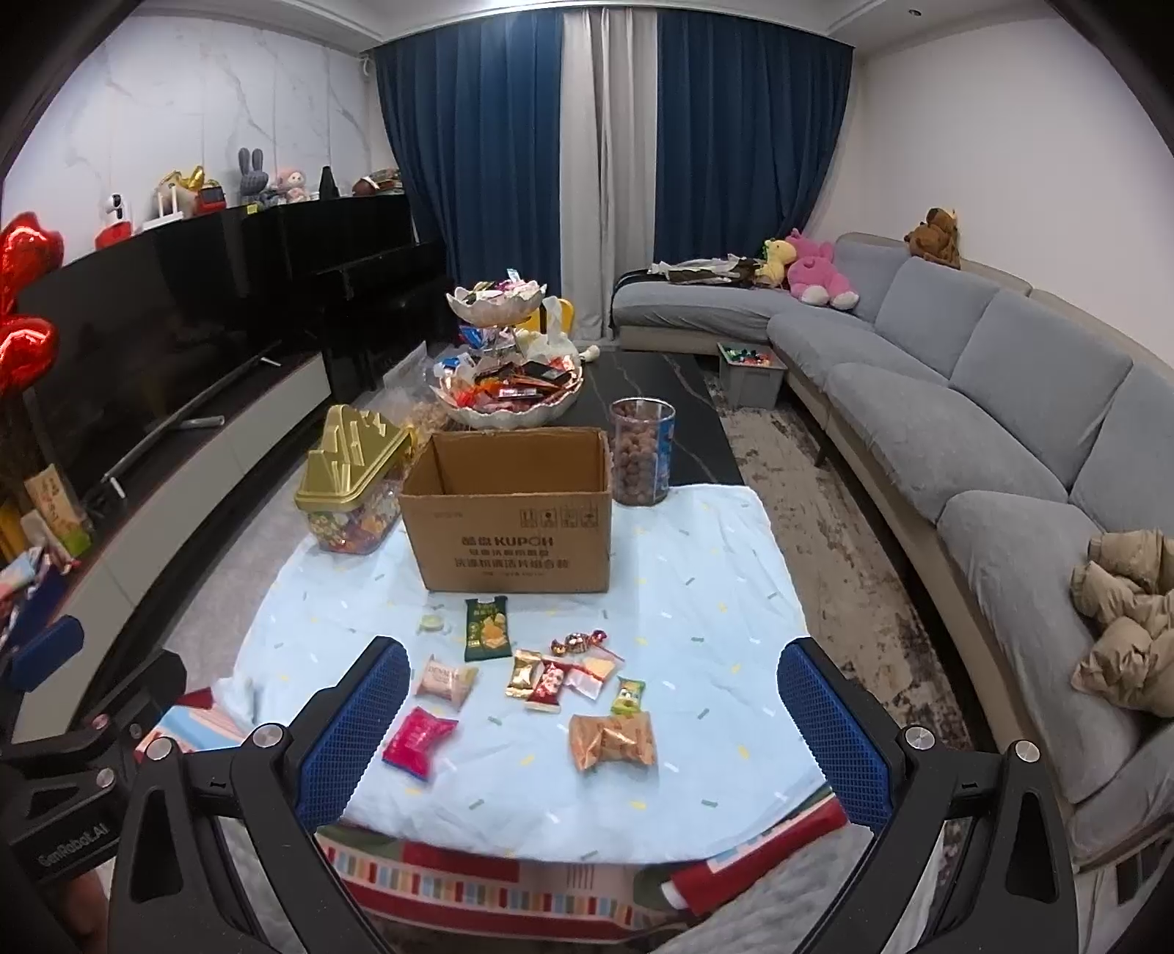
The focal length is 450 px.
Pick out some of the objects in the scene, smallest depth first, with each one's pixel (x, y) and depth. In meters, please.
small red candy packet: [410, 749]; 0.353 m
brown snack packet: [593, 740]; 0.360 m
small green candy packet: [627, 700]; 0.418 m
small red candy packet: [544, 697]; 0.421 m
small gold candy packet: [527, 671]; 0.449 m
brown cardboard box: [524, 511]; 0.466 m
dark green snack packet: [486, 630]; 0.492 m
yellow lidded candy container: [348, 489]; 0.552 m
clear plastic jar: [360, 530]; 0.588 m
clear plastic jar: [643, 428]; 0.622 m

